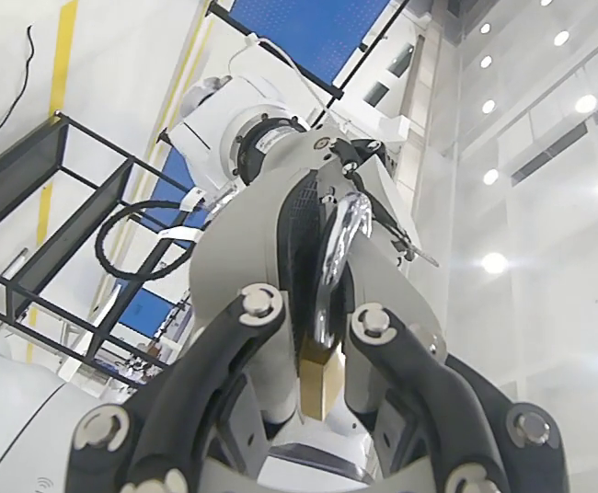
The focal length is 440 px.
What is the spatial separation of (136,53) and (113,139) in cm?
75.4

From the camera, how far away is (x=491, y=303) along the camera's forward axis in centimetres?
564.1

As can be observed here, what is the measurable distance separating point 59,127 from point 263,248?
2.38 m

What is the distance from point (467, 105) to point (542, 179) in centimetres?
209.3

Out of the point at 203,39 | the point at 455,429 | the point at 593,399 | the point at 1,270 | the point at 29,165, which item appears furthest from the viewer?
the point at 593,399

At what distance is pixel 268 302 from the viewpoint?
9.3 cm

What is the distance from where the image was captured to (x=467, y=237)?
20.099ft

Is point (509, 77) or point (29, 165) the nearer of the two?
point (29, 165)

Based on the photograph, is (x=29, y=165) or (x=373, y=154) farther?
(x=29, y=165)

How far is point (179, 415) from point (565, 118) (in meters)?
6.55

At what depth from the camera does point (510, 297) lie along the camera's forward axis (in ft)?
17.97

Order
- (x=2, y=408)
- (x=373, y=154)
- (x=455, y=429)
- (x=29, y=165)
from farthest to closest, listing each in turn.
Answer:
(x=29, y=165), (x=2, y=408), (x=373, y=154), (x=455, y=429)

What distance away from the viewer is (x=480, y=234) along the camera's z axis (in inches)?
236.09

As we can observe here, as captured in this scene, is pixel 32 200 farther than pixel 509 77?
No

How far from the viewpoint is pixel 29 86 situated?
5.815 ft

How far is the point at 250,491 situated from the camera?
2.66 inches

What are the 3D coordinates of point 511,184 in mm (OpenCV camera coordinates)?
(2958, -854, 5879)

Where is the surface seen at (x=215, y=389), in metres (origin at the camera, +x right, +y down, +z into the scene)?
(-0.015, 0.026, 0.082)

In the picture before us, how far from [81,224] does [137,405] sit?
7.112 feet

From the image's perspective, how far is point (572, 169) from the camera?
5.18 metres

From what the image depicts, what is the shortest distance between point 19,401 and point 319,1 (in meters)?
3.33

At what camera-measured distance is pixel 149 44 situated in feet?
8.96

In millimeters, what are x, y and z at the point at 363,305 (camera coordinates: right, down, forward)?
(14, 13, 96)
